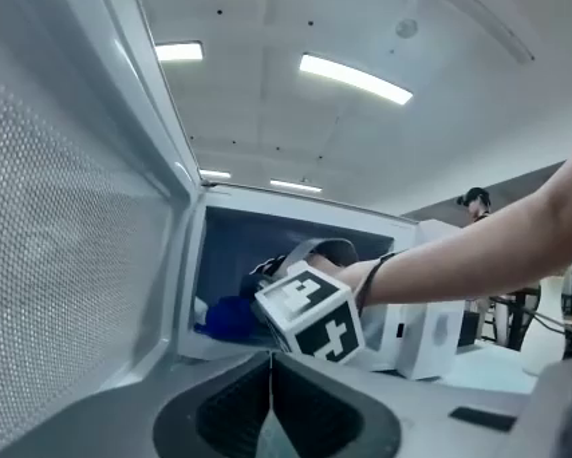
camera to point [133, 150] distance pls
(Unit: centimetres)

Approx. 9.9 cm

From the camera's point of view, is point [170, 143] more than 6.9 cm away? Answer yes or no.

Yes

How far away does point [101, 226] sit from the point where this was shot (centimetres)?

Approx. 8.7 cm

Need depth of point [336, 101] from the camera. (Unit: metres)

Approx. 3.334 m

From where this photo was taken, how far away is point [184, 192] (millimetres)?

Approx. 190 mm

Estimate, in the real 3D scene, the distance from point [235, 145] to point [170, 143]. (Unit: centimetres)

Approx. 546.1 cm

